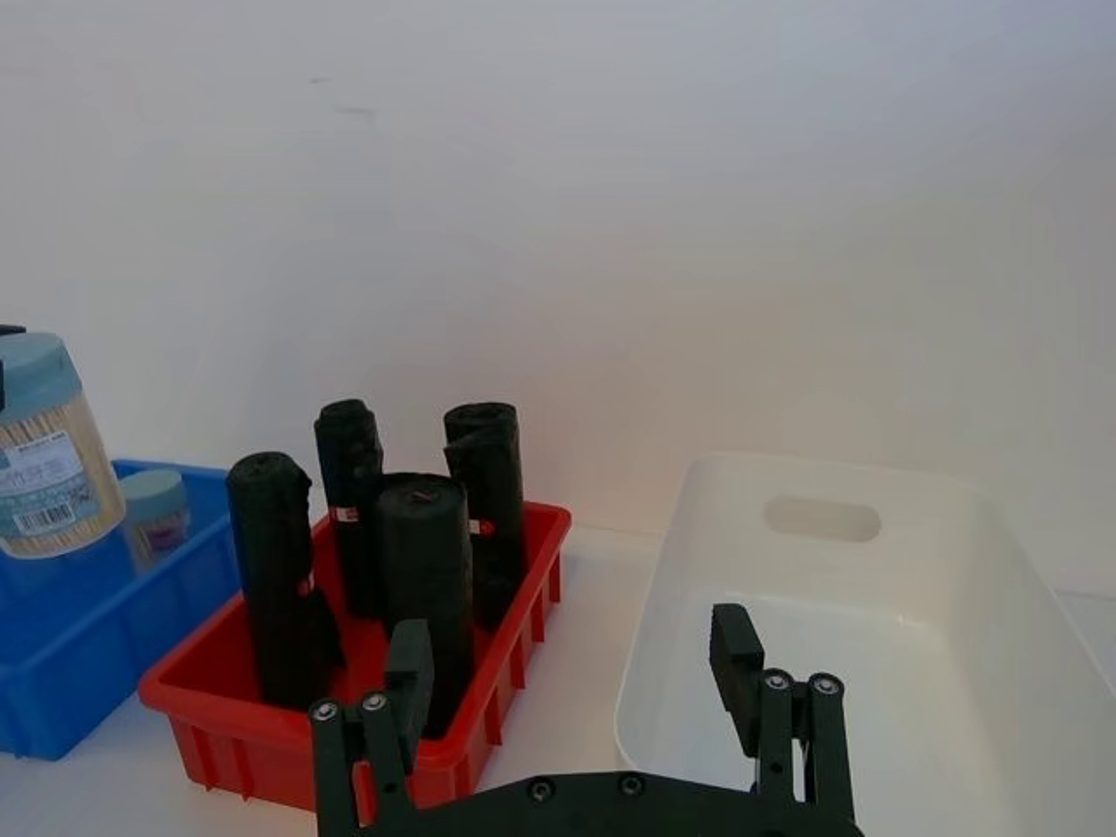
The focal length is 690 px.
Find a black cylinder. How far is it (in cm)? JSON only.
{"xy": [297, 644], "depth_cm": 39.7}
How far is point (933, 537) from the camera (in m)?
0.463
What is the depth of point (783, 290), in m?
0.502
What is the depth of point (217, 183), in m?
0.601
